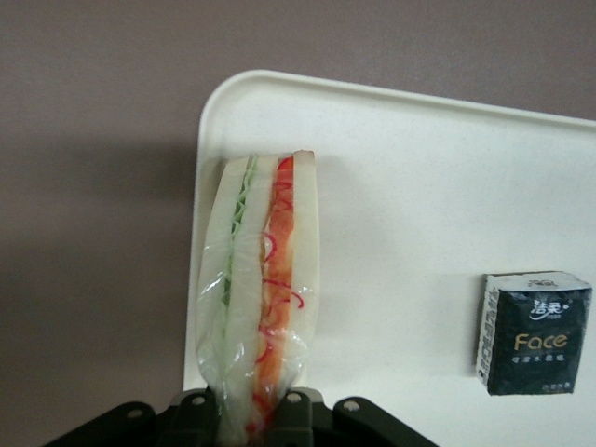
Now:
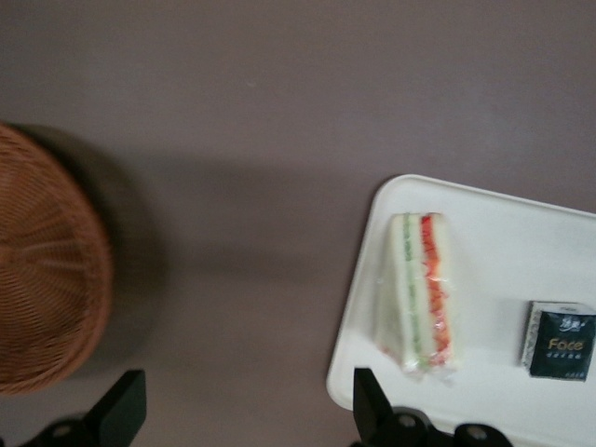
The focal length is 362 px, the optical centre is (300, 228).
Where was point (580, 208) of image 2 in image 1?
[552, 112]
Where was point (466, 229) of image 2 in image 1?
[368, 165]
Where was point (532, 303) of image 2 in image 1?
[485, 277]
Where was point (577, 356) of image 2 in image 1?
[560, 356]
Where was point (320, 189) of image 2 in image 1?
[113, 116]
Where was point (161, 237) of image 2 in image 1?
out of view
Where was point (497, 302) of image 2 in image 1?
[432, 281]
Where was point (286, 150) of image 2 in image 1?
[37, 48]
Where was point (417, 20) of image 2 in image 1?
out of view
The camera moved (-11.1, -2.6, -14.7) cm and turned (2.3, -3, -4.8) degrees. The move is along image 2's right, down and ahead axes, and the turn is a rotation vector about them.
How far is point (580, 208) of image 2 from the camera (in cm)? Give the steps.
In image 1: (552, 112)
Lens distortion: small
Without the rotation = (552, 112) rotated by (-2.3, 3, 4.8) degrees = (587, 146)
Shift in y = 146 − 208 = -62 px
Pixels from centre = 146 − 228 = -82 px
Depth = (focal length × move down − pixels from centre × move ahead) ÷ shift = (362 × (-2.6) − (-82) × (-14.7)) ÷ (-62) = (-941.2 − 1205.4) ÷ (-62) = -2146.6 ÷ (-62) = 34.6 cm
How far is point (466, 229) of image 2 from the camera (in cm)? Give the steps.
In image 1: (368, 165)
Lens distortion: small
Without the rotation = (368, 165) rotated by (-2.3, 3, 4.8) degrees = (392, 186)
Shift in x = 392 − 466 = -74 px
Pixels from centre = 392 − 300 = 92 px
Depth = (focal length × move right − pixels from centre × move ahead) ÷ shift = (362 × (-11.1) − 92 × (-14.7)) ÷ (-74) = (-4018.2 − (-1352.4)) ÷ (-74) = -2665.8 ÷ (-74) = 36.0 cm
